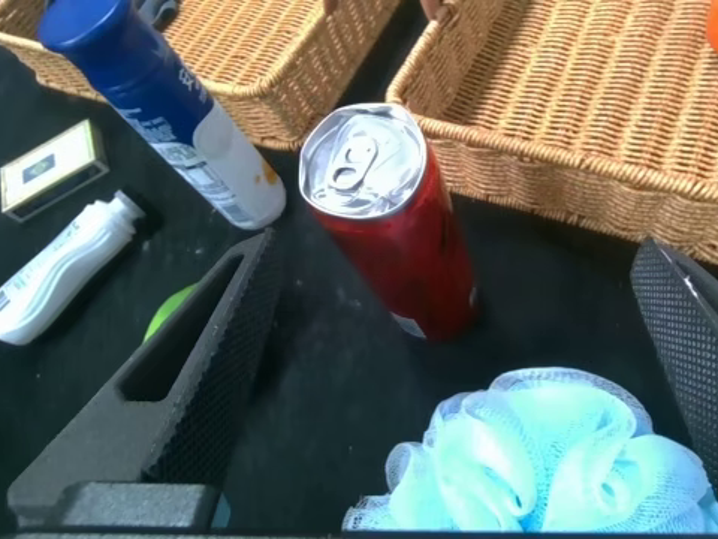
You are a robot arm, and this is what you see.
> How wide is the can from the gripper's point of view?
About 1.9 in
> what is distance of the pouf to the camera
About 6.6 in
